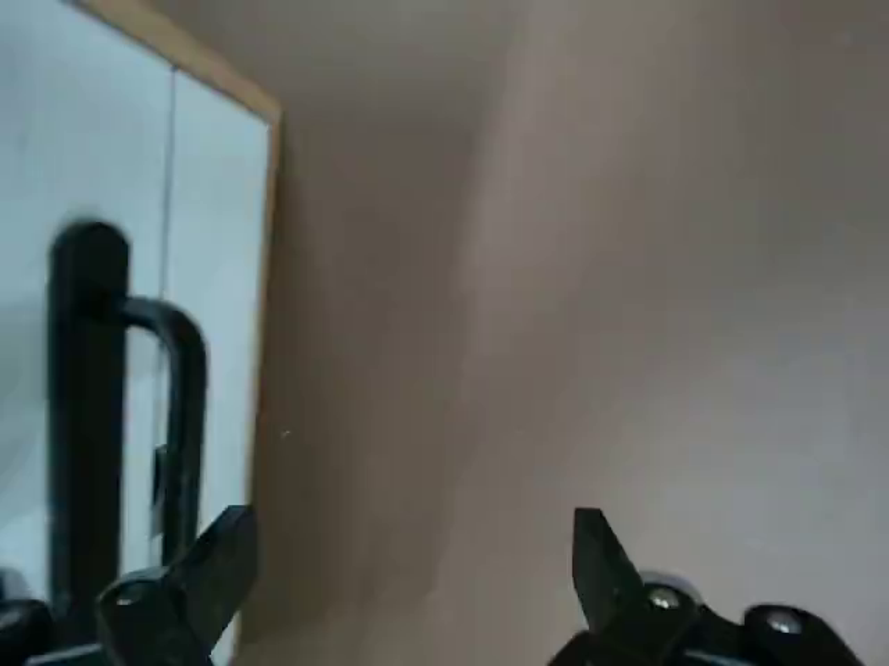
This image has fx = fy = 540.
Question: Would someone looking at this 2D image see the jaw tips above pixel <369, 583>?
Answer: yes

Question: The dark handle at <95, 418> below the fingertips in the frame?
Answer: no

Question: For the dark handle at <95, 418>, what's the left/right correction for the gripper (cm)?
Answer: left: 10.0

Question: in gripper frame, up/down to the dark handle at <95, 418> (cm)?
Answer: up: 2.5

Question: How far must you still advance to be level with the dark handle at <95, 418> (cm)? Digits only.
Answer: 1.0

